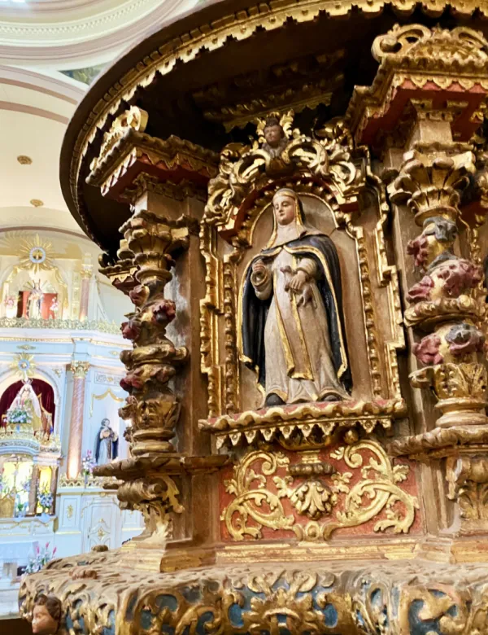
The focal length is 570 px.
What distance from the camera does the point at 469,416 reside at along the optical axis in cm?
206

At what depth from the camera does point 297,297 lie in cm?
263

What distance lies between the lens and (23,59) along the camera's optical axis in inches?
395

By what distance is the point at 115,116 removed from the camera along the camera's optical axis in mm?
3129

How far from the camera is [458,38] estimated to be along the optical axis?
248 centimetres

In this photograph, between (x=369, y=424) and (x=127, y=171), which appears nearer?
(x=369, y=424)

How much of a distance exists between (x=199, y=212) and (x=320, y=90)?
897 mm

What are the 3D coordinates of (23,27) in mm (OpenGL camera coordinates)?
(-3860, 5068, -9922)

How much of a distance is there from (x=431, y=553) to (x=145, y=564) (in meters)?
1.16

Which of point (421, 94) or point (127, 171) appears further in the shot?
point (127, 171)

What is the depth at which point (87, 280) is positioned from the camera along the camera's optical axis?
17.0m

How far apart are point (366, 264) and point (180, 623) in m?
1.68

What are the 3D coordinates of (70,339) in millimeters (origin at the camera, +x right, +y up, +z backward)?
(-4961, -616, -16219)

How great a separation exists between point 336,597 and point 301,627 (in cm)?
18

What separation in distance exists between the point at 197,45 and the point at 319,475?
2053mm

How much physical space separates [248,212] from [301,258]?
1.59 feet

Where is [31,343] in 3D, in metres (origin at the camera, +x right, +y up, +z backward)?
(-6.00, -0.72, -16.02)

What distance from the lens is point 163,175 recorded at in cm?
300

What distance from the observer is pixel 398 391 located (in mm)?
2408

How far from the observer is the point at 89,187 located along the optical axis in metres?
3.67

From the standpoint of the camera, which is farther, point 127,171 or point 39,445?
point 39,445

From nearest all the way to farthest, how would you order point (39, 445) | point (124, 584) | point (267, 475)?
point (124, 584) < point (267, 475) < point (39, 445)

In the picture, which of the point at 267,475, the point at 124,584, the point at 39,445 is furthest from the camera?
the point at 39,445
